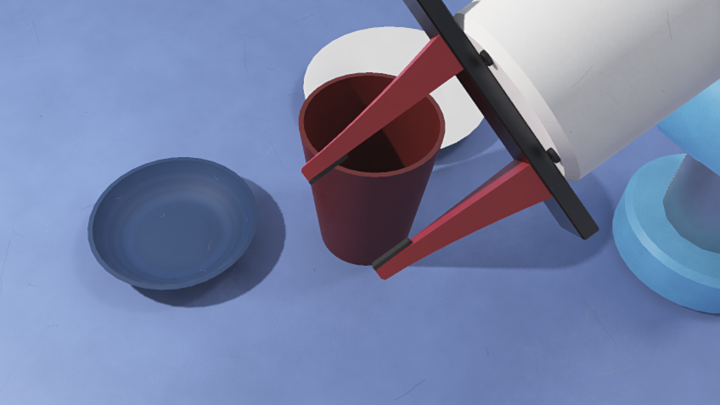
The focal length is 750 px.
Input: Which is the more distant of the cup at [369, 199] and the bowl at [172, 223]?
(A) the cup
(B) the bowl
Output: B
Input: the depth at the point at [84, 321]?
(A) 47 centimetres
(B) 71 centimetres
Output: A
Input: How far from the camera would you say the point at [71, 386] is?
(A) 63 centimetres
(B) 44 centimetres
Output: B
Input: The point at [624, 167] — depth?
(A) 13 centimetres
(B) 118 centimetres
(C) 27 centimetres
(D) 56 centimetres
Output: D
Input: Give me the range from the camera to the point at [490, 402].
(A) 44 centimetres
(B) 75 centimetres
Output: A
Input: The bowl at [172, 223] is how far from the cup at [369, 199]?
(A) 16 centimetres
(B) 30 centimetres
(C) 4 centimetres
(D) 8 centimetres
Output: A
Input: Quick one: depth of the point at [381, 150]?
(A) 50 centimetres
(B) 16 centimetres
(C) 28 centimetres
Output: A
